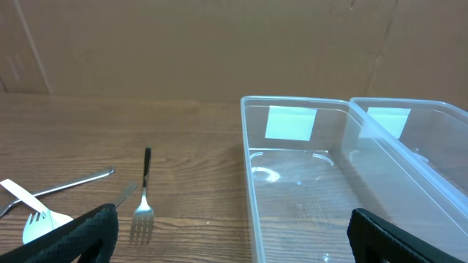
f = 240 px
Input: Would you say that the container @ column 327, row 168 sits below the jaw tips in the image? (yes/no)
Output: No.
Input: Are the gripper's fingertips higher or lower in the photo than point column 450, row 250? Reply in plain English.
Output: In the photo, the gripper's fingertips appear higher than point column 450, row 250.
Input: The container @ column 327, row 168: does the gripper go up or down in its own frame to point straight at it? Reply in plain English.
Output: In the tool frame, pointing straight at the container @ column 327, row 168 requires the gripper to move down.
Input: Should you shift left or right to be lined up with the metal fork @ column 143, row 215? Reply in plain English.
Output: It's left for the metal fork @ column 143, row 215.
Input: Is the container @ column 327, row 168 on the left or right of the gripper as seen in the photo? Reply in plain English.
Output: Right, judging by the image.
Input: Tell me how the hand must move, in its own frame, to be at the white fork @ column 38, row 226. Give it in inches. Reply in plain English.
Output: In the gripper's frame, the offset from the fingertips to the white fork @ column 38, row 226 is 8.3 inches left, 5.1 inches down and 4.4 inches forward.
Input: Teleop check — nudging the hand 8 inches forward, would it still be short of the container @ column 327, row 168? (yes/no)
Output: yes
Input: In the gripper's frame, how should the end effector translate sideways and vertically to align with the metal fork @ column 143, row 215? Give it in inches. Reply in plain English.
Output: It's 4.5 inches left and 5.9 inches down in the gripper's frame.
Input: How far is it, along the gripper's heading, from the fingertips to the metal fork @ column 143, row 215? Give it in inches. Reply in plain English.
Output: The metal fork @ column 143, row 215: 5.8 inches.
